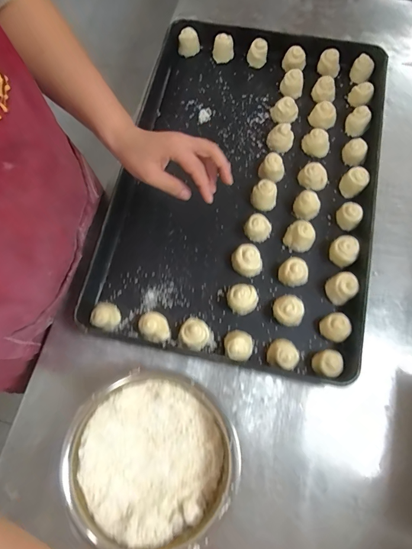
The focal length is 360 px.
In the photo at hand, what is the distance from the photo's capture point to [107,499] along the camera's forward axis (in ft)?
1.404

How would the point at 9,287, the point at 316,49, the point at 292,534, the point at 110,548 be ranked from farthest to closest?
the point at 316,49 → the point at 292,534 → the point at 110,548 → the point at 9,287

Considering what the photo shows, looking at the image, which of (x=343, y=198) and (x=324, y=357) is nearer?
(x=324, y=357)

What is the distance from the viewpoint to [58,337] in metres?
0.552

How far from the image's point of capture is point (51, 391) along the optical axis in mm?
513

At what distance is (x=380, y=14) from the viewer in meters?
0.727

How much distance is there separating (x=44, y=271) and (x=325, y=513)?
455 millimetres

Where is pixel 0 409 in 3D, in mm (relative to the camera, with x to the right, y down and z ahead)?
(-720, 473, 1256)

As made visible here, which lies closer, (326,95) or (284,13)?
(326,95)

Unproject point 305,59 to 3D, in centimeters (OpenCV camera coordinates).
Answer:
(18.4, -39.8, 66.4)

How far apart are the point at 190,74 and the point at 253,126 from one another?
0.559ft

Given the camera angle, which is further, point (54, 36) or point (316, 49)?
point (316, 49)

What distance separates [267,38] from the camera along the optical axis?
2.223 ft

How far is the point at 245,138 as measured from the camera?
639 millimetres

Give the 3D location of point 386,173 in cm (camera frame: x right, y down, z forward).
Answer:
(30.8, -17.3, 61.4)

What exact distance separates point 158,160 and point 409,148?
471mm

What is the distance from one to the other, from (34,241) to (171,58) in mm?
507

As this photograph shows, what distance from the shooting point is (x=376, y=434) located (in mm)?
693

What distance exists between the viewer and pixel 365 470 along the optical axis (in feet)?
2.242

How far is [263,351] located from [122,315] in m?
0.217

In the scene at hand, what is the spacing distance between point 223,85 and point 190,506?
68.1 cm

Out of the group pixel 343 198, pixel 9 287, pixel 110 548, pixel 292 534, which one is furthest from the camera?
pixel 343 198

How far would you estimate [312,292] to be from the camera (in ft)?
1.806
